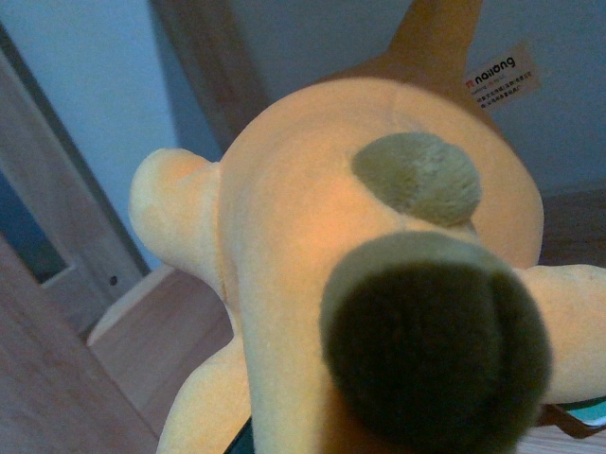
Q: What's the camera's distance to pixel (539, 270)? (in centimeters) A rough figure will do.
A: 10
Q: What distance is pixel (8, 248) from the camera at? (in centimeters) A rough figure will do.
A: 15
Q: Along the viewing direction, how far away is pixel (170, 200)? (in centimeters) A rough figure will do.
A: 13
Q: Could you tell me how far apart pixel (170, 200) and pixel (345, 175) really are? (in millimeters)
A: 87
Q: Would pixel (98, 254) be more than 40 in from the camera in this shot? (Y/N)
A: N
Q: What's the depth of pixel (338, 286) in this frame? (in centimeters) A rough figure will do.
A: 6
